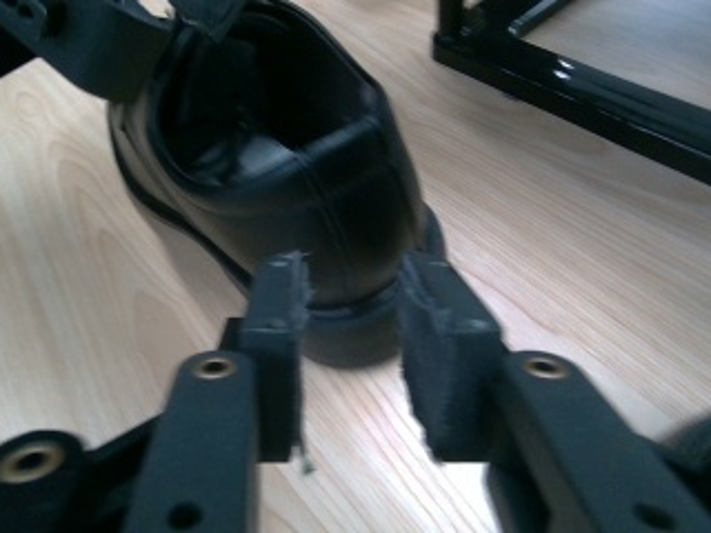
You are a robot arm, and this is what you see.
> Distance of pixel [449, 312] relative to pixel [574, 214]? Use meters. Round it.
roughly 0.17 m
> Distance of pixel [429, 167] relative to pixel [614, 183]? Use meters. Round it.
roughly 0.08 m
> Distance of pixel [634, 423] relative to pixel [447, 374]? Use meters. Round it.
roughly 0.13 m
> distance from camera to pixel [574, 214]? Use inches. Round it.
roughly 9 in
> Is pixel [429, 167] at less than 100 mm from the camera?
no
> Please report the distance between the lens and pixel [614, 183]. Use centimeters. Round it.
roughly 23 cm
